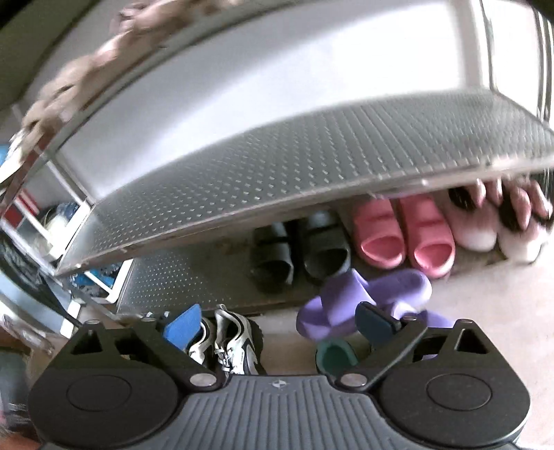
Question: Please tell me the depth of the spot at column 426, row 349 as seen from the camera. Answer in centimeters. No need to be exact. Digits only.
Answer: 7

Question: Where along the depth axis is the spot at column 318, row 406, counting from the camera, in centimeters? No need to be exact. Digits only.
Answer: 5

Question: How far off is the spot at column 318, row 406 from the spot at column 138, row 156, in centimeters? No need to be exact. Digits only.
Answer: 73

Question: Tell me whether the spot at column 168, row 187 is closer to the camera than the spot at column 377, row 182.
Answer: No

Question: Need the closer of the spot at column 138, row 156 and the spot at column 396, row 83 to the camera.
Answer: spot at column 396, row 83

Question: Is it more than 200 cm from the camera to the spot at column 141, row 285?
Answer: No

